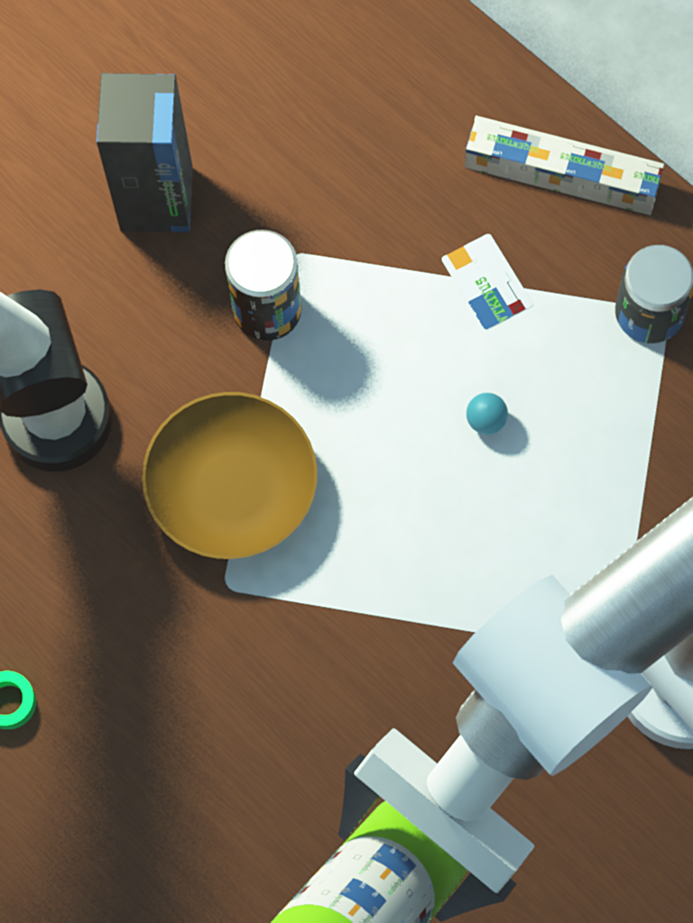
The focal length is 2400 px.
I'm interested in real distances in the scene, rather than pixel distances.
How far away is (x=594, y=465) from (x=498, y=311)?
7.03 inches

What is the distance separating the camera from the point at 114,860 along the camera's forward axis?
214.9cm

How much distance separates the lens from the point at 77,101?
93.80 inches

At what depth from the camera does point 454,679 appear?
7.201ft

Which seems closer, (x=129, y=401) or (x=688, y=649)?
(x=688, y=649)

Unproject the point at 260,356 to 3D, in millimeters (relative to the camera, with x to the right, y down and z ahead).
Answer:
(-82, -101, 2295)

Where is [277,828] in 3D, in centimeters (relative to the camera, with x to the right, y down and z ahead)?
(-6.2, 33.0, 215.5)

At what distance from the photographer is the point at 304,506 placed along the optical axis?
2214 millimetres

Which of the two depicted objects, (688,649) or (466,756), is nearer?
(466,756)

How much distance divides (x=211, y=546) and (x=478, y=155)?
1.519 feet

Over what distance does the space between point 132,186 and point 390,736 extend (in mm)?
684

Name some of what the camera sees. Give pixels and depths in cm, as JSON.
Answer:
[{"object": "jar", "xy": [654, 294], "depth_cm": 220.5}, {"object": "can", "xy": [263, 285], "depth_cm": 218.6}]

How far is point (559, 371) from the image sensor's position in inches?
89.95

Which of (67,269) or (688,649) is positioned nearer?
(688,649)

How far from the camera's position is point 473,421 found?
2240 millimetres

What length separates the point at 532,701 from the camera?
166.7cm

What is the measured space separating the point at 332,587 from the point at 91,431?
26.8 centimetres

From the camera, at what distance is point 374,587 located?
2223 mm
